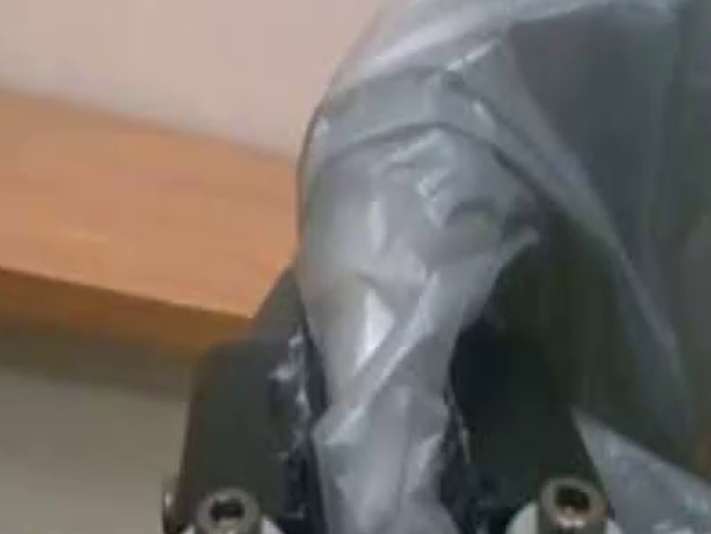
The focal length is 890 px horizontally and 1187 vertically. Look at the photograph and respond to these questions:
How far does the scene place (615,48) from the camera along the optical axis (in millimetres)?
155

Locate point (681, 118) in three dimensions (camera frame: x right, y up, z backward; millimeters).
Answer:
(59, 20, -166)

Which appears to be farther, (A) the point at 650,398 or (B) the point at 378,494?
(A) the point at 650,398

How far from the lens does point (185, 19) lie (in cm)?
60.9

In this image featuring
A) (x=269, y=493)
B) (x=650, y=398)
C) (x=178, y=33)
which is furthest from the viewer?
(x=178, y=33)

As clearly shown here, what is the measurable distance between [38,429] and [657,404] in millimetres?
220

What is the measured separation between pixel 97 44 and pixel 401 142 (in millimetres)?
506

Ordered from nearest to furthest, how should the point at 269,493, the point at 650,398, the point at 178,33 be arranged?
the point at 269,493, the point at 650,398, the point at 178,33

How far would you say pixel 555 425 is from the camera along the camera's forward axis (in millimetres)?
118

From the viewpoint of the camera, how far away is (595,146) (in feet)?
0.516

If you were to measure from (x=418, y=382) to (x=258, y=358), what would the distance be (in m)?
0.024

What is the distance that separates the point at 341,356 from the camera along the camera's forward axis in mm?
125

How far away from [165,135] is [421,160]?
1.485 ft

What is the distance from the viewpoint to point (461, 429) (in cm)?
11.9

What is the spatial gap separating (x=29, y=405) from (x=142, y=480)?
46mm

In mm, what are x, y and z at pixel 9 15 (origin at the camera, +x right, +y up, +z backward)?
(-234, 127, -579)

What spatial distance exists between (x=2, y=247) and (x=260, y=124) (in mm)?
349

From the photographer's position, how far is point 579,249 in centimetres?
15.6

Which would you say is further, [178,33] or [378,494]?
[178,33]

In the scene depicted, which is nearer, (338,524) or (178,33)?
(338,524)

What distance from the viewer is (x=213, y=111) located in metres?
0.625

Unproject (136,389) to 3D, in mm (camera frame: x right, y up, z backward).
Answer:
(-79, -33, -315)

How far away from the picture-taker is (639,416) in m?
0.171
